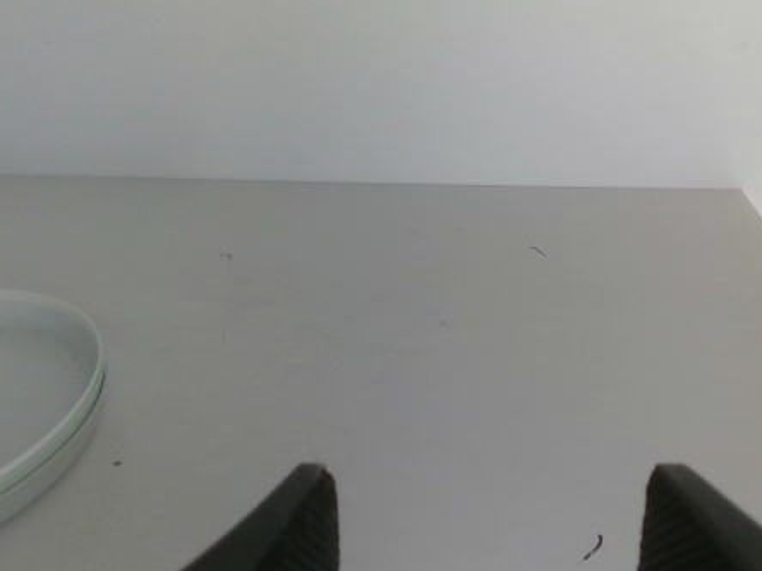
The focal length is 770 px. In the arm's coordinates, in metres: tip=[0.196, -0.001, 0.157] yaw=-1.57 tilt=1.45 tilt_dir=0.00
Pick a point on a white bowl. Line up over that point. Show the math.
White bowl: pixel (0, 345)
Where the gripper would land: below the image
Gap right in the image ≈ -0.262 m
Gap up in the image ≈ 0.284 m
Image right, in the arm's axes = (cos(yaw), sin(yaw)) = (cos(-1.57), sin(-1.57)) = (0.001, -1.000)
Image up, in the arm's axes = (-sin(yaw), cos(yaw)) = (1.000, 0.001)
Move = gap right · image right + gap up · image up = -0.262 · (0.001, -1.000) + 0.284 · (1.000, 0.001) = (0.284, 0.262) m
New position = tip + move = (0.196, -0.001) + (0.284, 0.262) = (0.480, 0.261) m
Distance to move = √(0.284² + 0.262²) = 0.386 m
Lined up to begin with (within 0.02 m)? 0.386 ≥ 0.02, so no
